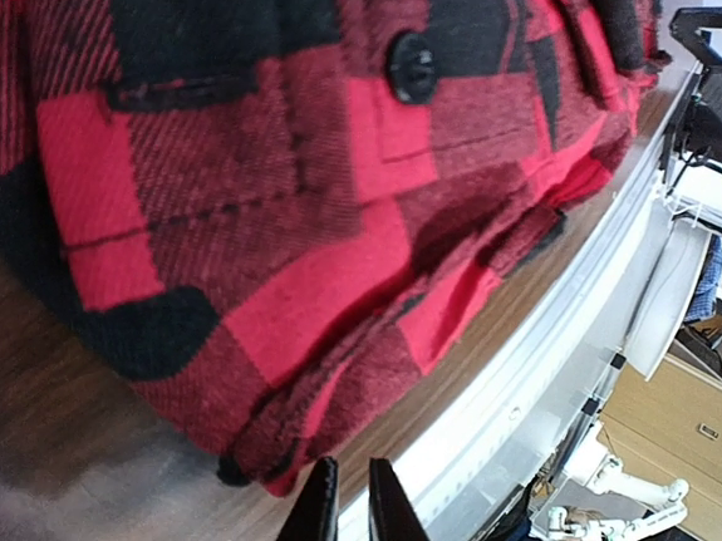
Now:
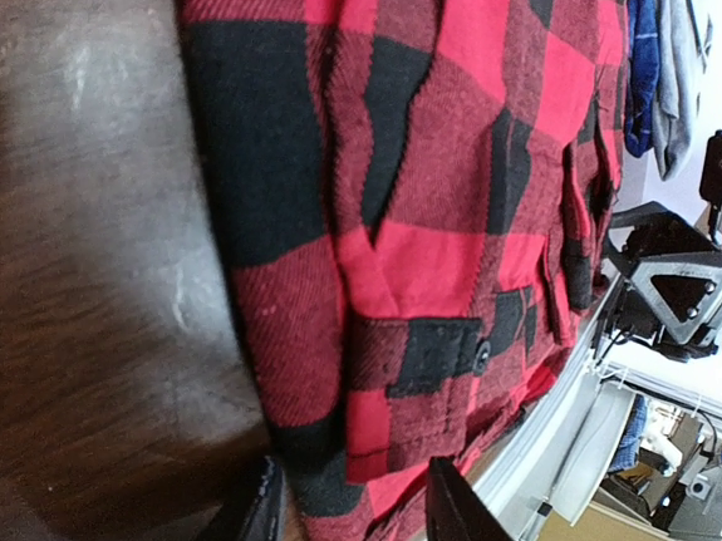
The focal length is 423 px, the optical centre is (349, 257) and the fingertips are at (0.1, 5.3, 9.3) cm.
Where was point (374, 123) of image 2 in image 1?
out of view
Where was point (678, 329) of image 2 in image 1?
out of view
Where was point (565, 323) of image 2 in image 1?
[611, 85]
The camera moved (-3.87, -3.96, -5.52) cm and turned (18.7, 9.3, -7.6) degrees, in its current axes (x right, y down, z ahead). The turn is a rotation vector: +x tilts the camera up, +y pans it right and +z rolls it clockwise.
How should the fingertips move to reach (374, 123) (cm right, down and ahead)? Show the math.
Match in image 1: out of view, so can't triangulate
Estimated depth ≈ 7.6 cm
Right of the camera = (x - centre x) · depth / focal length = (374 - 349) · 7.6 / 423 = 0.4 cm
Down from the camera = (y - centre y) · depth / focal length = (123 - 257) · 7.6 / 423 = -2.4 cm
From the fingertips = (right, down, depth) - fingertips = (0.4, -2.4, 7.6) - (0.1, 5.3, 9.3) = (0.3, -7.7, -1.7) cm
If I closed now, would that point be between the fingertips? no
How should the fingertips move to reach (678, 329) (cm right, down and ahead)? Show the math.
Match in image 1: out of view, so can't triangulate
Estimated depth ≈ 22.4 cm
Right of the camera ≈ 22.3 cm
Down from the camera ≈ 4.9 cm
From the fingertips = (right, down, depth) - fingertips = (22.3, 4.9, 22.4) - (0.1, 5.3, 9.3) = (22.2, -0.4, 13.1) cm
If I closed now, would that point be between the fingertips? no
